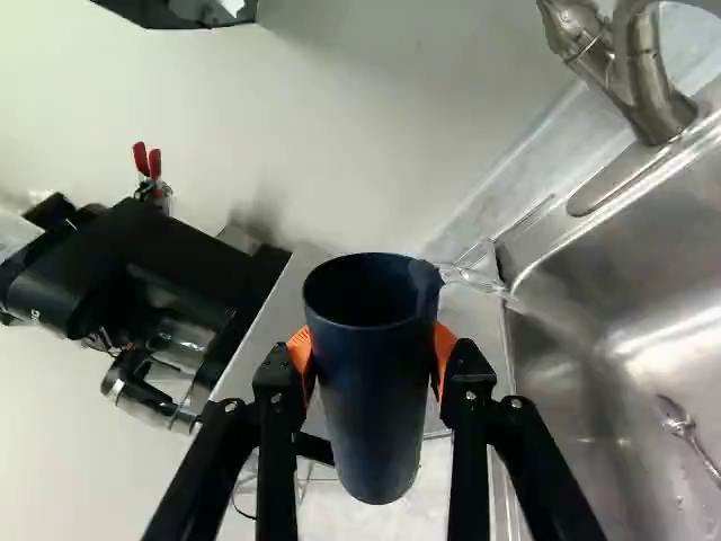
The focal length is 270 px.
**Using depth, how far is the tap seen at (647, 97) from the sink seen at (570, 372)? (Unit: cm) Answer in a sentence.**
The estimated distance from the sink seen at (570, 372) to the tap seen at (647, 97) is 34.7 cm.

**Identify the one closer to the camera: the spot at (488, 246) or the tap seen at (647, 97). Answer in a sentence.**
Of the two, the spot at (488, 246) and the tap seen at (647, 97), the one nearest the camera is the tap seen at (647, 97).

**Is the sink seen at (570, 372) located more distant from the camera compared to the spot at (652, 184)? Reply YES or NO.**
YES

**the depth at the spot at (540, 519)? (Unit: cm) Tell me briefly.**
The spot at (540, 519) is at a depth of 9.0 cm.

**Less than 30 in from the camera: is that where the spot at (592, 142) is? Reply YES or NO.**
YES

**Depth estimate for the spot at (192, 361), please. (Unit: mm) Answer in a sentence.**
Seen from the camera, the spot at (192, 361) lies at a depth of 534 mm.

